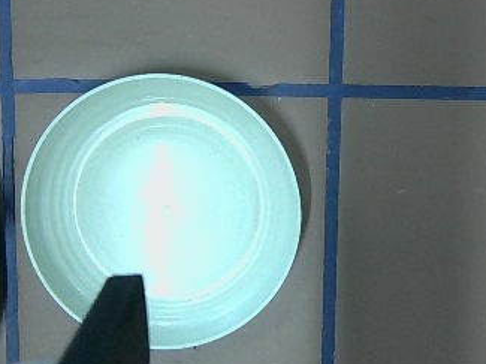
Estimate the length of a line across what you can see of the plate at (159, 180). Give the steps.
Physical size ≈ 19.8 cm
Edge pixels: (30, 159), (293, 257)
Size in the image = √((293 - 30)² + (257 - 159)²) = 281 px
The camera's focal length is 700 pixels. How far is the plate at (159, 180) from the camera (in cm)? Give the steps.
Depth = focal length · physical size / size in the image = 700 · 19.8 / 281 = 49.3 cm
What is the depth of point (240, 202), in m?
0.512
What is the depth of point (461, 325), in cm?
52.8
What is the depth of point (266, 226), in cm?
50.9
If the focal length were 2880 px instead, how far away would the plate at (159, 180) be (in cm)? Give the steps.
Depth = focal length · physical size / size in the image = 2880 · 19.8 / 281 = 202.9 cm
